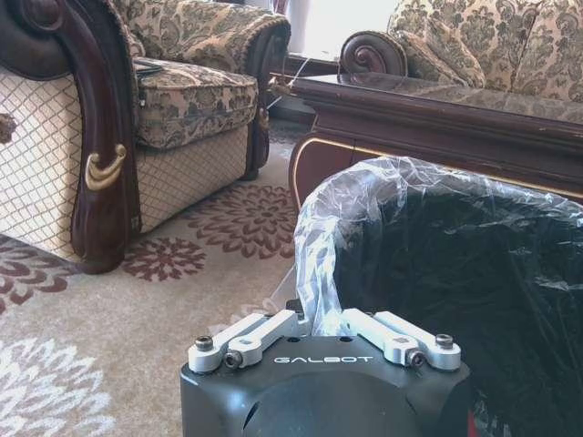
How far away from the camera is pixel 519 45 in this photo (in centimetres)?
199.3

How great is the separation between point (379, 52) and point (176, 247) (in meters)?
1.33

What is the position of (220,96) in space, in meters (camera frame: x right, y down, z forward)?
(-0.211, -0.377, 1.061)

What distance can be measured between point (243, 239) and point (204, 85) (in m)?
0.47

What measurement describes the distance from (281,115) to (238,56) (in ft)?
5.38

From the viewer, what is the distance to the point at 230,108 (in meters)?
1.12

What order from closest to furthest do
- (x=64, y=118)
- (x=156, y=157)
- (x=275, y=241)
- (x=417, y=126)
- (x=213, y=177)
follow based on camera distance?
(x=417, y=126) < (x=64, y=118) < (x=156, y=157) < (x=275, y=241) < (x=213, y=177)

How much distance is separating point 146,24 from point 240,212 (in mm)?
857

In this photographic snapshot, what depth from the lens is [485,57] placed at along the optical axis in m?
2.04

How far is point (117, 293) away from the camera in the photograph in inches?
33.30

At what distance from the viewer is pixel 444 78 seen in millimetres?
1686

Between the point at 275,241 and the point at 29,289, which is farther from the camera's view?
the point at 275,241

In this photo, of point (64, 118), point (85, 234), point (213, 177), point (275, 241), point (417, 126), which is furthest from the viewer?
point (213, 177)

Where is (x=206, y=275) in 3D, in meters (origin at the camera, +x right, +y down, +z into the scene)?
(-0.228, 0.137, 0.958)

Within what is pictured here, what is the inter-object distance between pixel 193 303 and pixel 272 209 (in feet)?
1.96

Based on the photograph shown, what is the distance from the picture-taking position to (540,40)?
195.5cm

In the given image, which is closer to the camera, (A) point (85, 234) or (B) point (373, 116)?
(B) point (373, 116)

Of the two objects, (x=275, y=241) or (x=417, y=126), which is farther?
(x=275, y=241)

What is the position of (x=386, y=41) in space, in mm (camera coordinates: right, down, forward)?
(445, -861, 1689)

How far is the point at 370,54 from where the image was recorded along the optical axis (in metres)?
1.71

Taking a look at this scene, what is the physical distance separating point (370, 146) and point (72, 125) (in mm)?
600

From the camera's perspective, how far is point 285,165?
186.6 cm

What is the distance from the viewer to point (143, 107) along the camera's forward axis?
0.86 m
